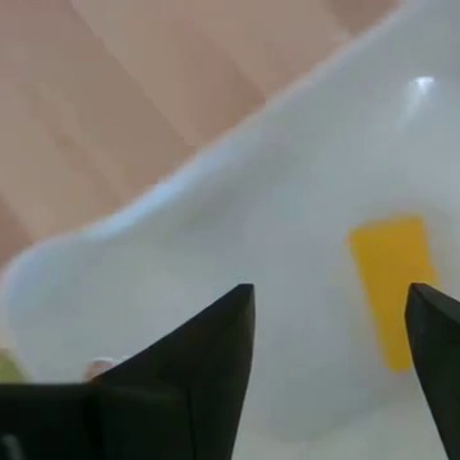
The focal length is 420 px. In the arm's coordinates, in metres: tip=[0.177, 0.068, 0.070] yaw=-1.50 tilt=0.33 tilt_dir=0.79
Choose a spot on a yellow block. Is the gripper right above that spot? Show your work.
Yellow block: pixel (392, 288)
Going straight down, the gripper lands at: (354, 253)
Error right in the picture ≈ 0.018 m
Error up in the picture ≈ -0.015 m
Picture right, in the arm's axes = (cos(yaw), sin(yaw)) = (cos(-1.50), sin(-1.50)) = (0.071, -0.997)
Picture up, in the arm's axes = (-sin(yaw), cos(yaw)) = (0.997, 0.071)
Move = error right × picture right + error up × picture up = 0.018 × (0.071, -0.997) + (-0.015) × (0.997, 0.071) = (-0.014, -0.019) m
Target = tip + move = (0.177, 0.068) + (-0.014, -0.019) = (0.163, 0.049) m
Length of the move = √((-0.014)² + (-0.019)²) = 0.024 m
Lined up (within 0.02 m)? 0.024 ≥ 0.02, so no
